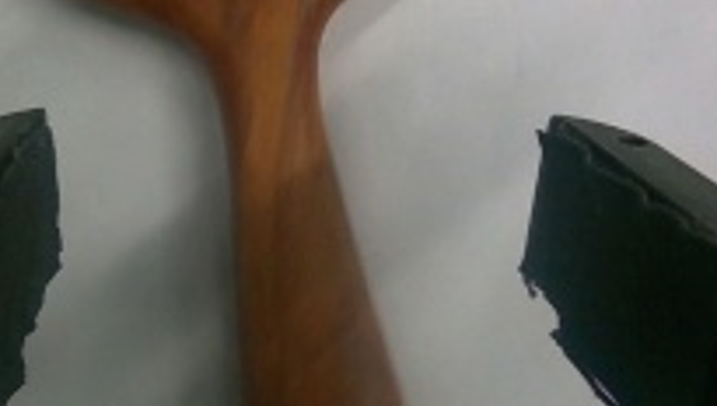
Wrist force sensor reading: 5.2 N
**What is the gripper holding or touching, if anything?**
Nothing

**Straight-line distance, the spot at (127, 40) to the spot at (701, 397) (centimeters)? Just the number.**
10.8

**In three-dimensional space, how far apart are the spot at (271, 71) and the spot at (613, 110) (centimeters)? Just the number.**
7.2

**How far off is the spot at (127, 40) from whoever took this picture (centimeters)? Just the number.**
13.8

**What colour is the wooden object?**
Orange-brown

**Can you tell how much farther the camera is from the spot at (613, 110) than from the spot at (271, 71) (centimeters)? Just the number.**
3.2

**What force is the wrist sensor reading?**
5.2 N

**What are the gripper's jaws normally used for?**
They are used for grasping and holding objects.

